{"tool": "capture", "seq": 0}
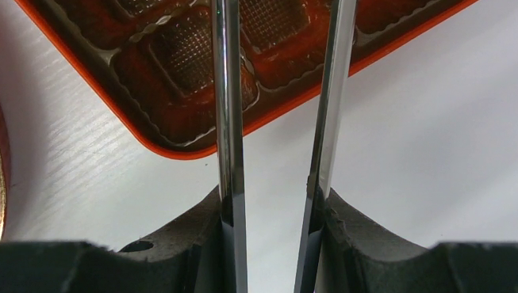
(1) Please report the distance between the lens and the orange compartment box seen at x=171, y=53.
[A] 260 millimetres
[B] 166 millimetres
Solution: [B]
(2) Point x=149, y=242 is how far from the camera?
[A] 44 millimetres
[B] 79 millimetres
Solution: [B]
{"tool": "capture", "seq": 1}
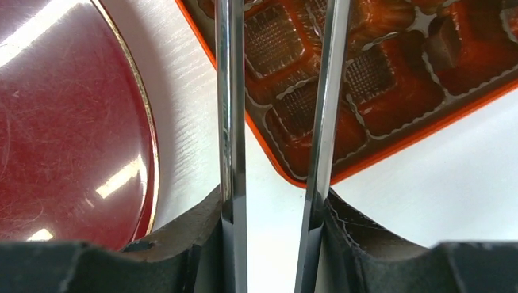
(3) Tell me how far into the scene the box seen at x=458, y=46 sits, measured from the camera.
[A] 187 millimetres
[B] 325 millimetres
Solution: [A]
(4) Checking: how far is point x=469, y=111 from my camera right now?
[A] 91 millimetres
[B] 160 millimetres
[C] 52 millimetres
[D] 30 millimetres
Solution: [B]
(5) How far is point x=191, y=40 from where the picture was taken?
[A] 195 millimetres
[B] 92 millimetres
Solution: [A]
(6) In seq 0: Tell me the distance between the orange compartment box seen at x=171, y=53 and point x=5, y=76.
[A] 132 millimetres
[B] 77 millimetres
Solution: [B]
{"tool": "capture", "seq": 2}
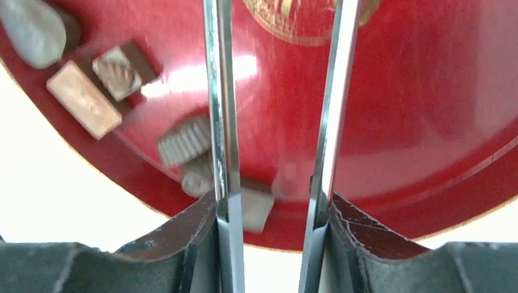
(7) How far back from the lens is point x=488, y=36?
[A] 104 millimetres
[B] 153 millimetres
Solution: [B]
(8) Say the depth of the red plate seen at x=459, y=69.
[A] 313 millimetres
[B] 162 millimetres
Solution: [B]
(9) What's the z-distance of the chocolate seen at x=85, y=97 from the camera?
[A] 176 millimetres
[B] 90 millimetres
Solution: [A]
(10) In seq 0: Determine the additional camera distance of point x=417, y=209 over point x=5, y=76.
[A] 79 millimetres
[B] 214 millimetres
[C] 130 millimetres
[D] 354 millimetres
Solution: [A]
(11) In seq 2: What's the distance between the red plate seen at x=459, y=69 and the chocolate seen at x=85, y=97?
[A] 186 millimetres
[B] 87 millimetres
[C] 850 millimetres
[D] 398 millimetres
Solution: [A]
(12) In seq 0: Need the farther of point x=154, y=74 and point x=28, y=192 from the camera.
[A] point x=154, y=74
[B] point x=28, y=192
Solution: [B]
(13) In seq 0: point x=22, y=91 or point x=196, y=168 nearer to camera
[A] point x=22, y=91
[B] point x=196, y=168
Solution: [A]
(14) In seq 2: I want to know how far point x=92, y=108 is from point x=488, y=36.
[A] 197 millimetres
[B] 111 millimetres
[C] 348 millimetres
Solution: [A]
